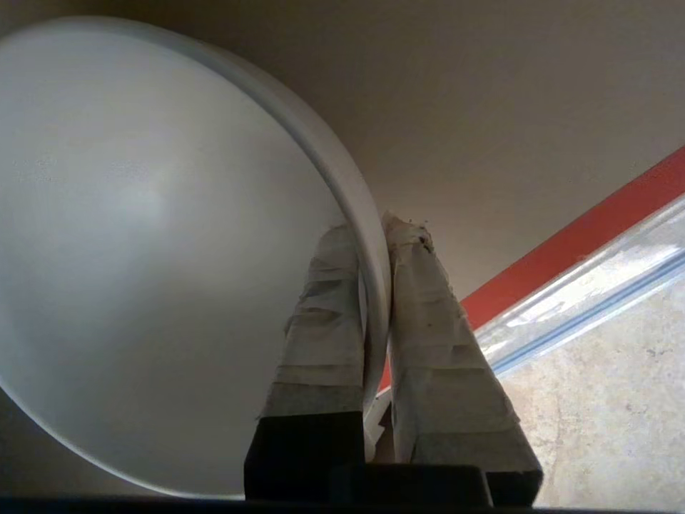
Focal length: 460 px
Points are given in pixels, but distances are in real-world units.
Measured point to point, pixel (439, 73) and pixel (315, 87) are 1.5 inches apart.
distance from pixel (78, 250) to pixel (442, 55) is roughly 5.3 inches
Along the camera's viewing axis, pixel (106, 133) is 5.4 inches out.
